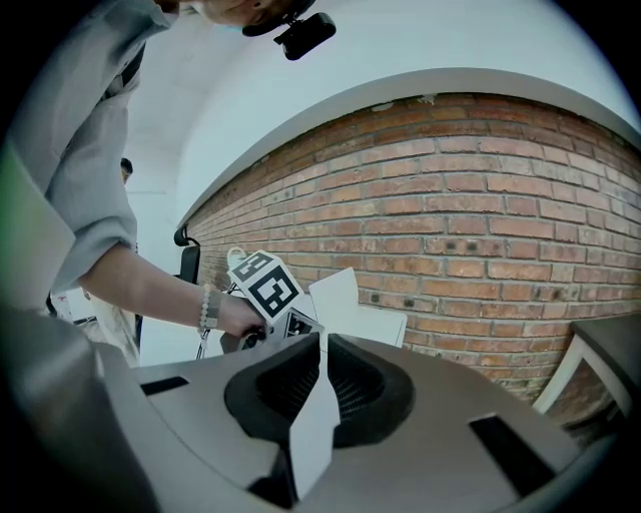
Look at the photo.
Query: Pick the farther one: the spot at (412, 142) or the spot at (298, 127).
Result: The spot at (298, 127).
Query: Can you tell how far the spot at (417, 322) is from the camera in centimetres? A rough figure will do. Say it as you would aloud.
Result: Forty-one centimetres.
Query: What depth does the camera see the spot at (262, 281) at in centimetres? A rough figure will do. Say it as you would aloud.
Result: Eighteen centimetres.
